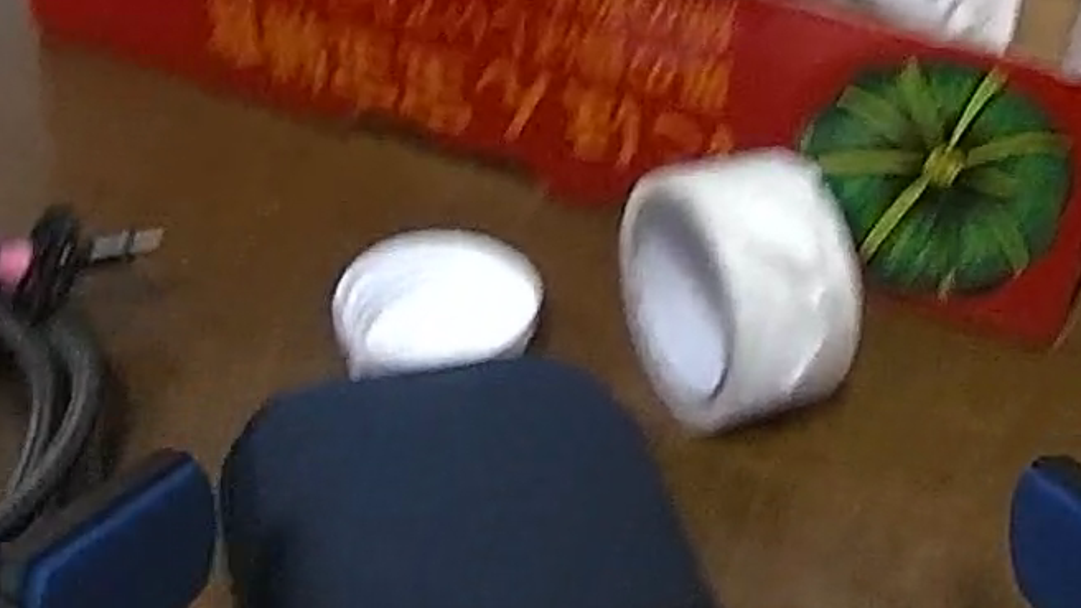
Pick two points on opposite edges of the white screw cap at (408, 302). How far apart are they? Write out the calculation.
Real size ≈ 4.4 cm
Edge pixels: (329, 311), (542, 287)
Size in pixels = √((542 − 329)² + (311 − 287)²) = 214 px
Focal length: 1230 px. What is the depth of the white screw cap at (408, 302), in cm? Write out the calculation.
Depth = focal length × real size ÷ size in pixels = 1230 × 4.4 ÷ 214 = 25.3 cm
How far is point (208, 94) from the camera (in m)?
0.340
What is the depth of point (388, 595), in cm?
17.0
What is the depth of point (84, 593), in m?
0.097
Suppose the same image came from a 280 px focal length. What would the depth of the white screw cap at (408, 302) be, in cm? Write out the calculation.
Depth = focal length × real size ÷ size in pixels = 280 × 4.4 ÷ 214 = 5.8 cm
